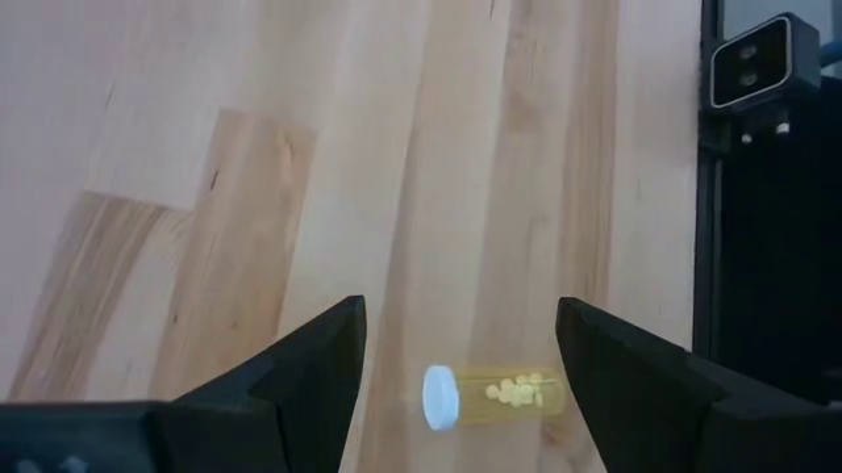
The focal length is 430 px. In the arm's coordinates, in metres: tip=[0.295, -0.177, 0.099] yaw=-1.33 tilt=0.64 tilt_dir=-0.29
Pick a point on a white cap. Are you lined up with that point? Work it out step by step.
White cap: pixel (440, 394)
Spot straight below the gripper: (376, 319)
Offset right in the image ≈ 0.025 m
Offset up in the image ≈ -0.033 m
Image right, in the arm's axes = (cos(yaw), sin(yaw)) = (cos(-1.33), sin(-1.33)) = (0.238, -0.971)
Image up, in the arm's axes = (-sin(yaw), cos(yaw)) = (0.971, 0.238)
Move = offset right × image right + offset up × image up = 0.025 × (0.238, -0.971) + (-0.033) × (0.971, 0.238) = (-0.026, -0.032) m
Target = tip + move = (0.295, -0.177) + (-0.026, -0.032) = (0.269, -0.209) m
Length of the move = √((-0.026)² + (-0.032)²) = 0.041 m
Lined up (within 0.02 m)? 0.041 ≥ 0.02, so no
